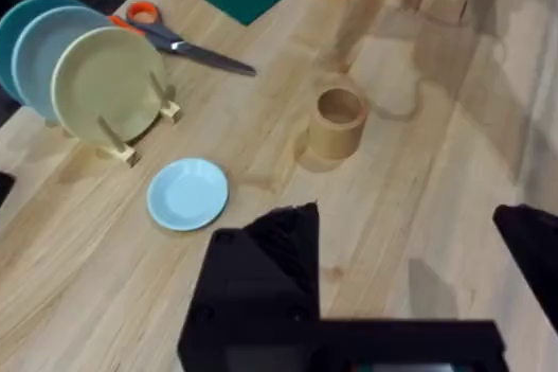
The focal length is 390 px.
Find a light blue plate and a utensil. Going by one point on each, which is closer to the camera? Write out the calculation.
Light blue plate: at (187, 193), depth ≈ 39.3 cm
Utensil: at (145, 18), depth ≈ 49.3 cm
Comparison: 39.3 < 49.3
Closer to the camera: light blue plate
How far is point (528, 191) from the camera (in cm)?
41.6
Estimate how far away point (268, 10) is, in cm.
51.7
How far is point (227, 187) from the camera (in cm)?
39.0
